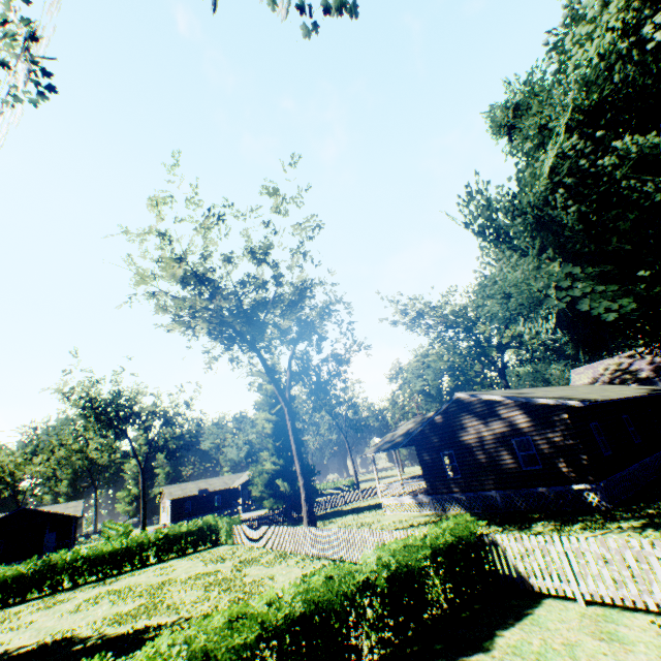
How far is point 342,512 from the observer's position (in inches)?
1228

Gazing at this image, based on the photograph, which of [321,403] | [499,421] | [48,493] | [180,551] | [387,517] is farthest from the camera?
[48,493]

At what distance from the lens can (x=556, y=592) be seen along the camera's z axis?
27.3 feet

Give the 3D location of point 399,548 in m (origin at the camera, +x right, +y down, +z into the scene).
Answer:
(1.71, 5.43, 8.22)

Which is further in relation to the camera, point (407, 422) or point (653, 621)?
point (407, 422)

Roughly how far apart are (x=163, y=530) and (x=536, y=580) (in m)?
27.3

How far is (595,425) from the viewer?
57.6ft

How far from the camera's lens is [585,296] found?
22781 millimetres

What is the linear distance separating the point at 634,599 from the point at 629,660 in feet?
5.53

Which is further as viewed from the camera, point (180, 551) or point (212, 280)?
point (180, 551)

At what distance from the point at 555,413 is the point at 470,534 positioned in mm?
9867

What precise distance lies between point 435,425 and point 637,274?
527 inches

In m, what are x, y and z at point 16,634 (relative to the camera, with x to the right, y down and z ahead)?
(-13.33, 12.89, 14.01)

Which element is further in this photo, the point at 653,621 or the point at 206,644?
the point at 653,621

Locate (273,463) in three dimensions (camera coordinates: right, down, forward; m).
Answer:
(-5.59, 12.95, 32.25)

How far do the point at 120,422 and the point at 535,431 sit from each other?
41.4 meters

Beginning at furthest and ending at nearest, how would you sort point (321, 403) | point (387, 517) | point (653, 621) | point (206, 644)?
point (321, 403) → point (387, 517) → point (653, 621) → point (206, 644)

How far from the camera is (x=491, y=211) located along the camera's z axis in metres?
17.5

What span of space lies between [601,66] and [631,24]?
7.01 feet

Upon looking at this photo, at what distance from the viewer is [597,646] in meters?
6.09

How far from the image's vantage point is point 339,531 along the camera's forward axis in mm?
14914

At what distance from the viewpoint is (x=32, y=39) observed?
6926mm

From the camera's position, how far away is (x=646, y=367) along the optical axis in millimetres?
43781
